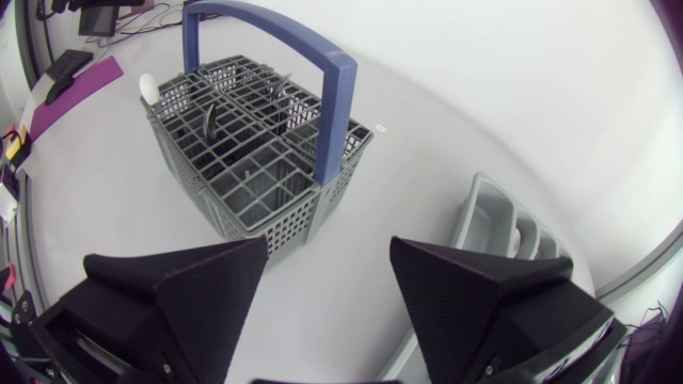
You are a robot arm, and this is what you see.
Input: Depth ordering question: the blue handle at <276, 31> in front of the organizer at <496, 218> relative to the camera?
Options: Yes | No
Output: Yes
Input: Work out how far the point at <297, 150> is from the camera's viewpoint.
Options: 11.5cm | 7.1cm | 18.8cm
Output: 18.8cm
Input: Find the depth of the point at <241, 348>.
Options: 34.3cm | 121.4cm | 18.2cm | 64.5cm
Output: 18.2cm
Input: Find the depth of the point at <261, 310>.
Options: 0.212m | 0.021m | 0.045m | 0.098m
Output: 0.212m
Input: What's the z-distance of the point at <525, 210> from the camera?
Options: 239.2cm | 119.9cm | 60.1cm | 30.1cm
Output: 30.1cm
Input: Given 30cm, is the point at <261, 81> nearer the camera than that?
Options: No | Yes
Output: Yes
